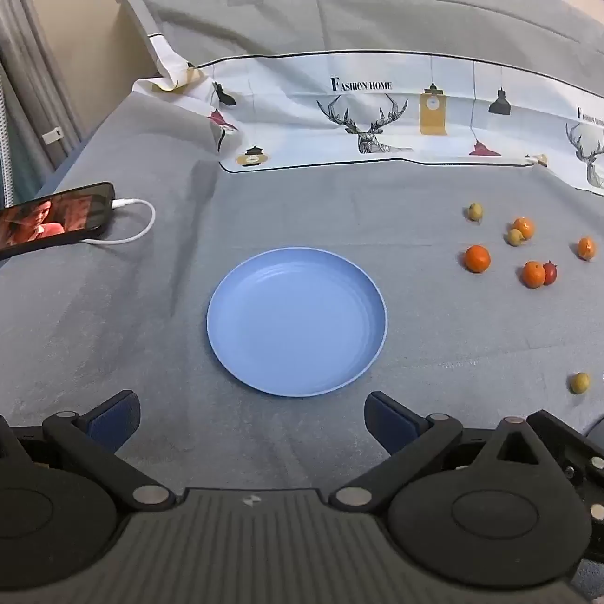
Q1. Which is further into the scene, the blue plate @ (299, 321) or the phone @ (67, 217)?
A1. blue plate

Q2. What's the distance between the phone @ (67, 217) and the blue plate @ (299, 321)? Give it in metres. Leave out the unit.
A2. 0.271

